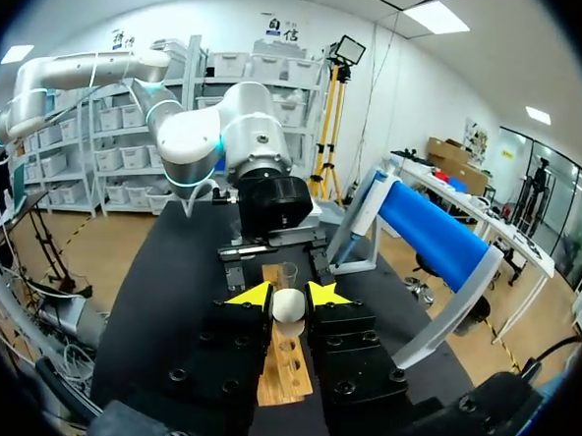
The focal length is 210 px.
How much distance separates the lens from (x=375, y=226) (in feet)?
1.47

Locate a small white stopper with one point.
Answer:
(288, 306)

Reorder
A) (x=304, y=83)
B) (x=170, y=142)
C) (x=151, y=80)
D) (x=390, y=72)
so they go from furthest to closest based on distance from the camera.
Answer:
(x=390, y=72) > (x=304, y=83) > (x=151, y=80) > (x=170, y=142)

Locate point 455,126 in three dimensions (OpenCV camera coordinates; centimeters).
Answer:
(301.1, -162.8, 260.2)

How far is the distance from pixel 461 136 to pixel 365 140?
2.36 metres

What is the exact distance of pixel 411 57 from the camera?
1.93 metres

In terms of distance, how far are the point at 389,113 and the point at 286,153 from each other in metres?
2.81

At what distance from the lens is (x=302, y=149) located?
2.25 meters

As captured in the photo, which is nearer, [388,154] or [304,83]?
[304,83]

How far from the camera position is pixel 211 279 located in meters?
0.43

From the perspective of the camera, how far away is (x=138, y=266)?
1.325ft

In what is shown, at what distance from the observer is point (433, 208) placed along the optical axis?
9.53 inches

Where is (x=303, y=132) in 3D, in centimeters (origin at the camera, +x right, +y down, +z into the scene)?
(11.1, -77.3, 175.6)

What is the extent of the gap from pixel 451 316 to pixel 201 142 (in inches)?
15.91

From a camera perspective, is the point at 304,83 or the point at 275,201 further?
the point at 304,83

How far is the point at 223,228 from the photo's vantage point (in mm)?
614

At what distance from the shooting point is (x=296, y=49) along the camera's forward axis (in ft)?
5.71

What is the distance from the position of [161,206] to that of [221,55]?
4.795 feet
